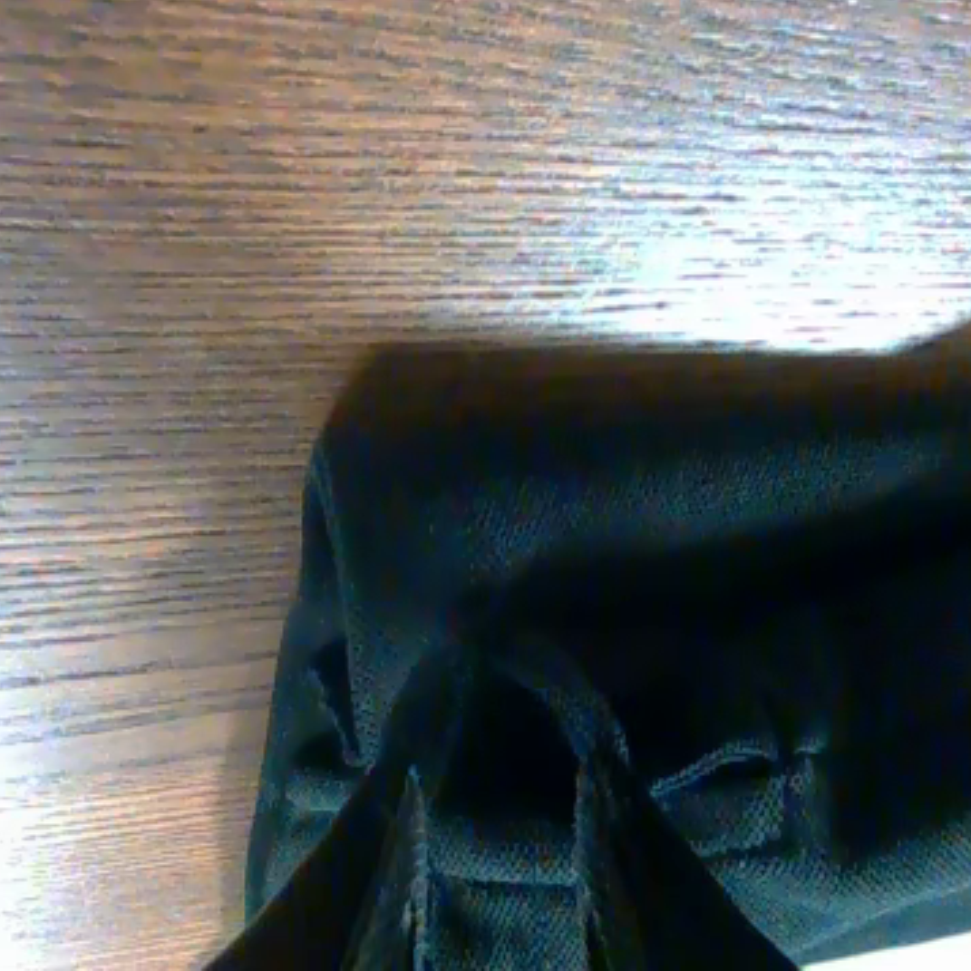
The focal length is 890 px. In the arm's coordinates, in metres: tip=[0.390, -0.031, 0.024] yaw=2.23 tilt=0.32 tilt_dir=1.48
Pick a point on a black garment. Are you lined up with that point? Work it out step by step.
Black garment: at (847, 648)
Going straight down, the gripper lands at: (467, 661)
Offset right in the picture ≈ 0.060 m
Offset up in the picture ≈ -0.017 m
Picture right, in the arm's axes = (cos(yaw), sin(yaw)) = (cos(2.23), sin(2.23)) = (-0.612, 0.790)
Picture up, in the arm's axes = (-sin(yaw), cos(yaw)) = (-0.790, -0.612)
Move = offset right × picture right + offset up × picture up = 0.060 × (-0.612, 0.790) + (-0.017) × (-0.790, -0.612) = (-0.023, 0.058) m
Goal = tip + move = (0.390, -0.031) + (-0.023, 0.058) = (0.367, 0.027) m
Length of the move = √((-0.023)² + 0.058²) = 0.062 m
Lined up (within 0.02 m)? 0.062 ≥ 0.02, so no
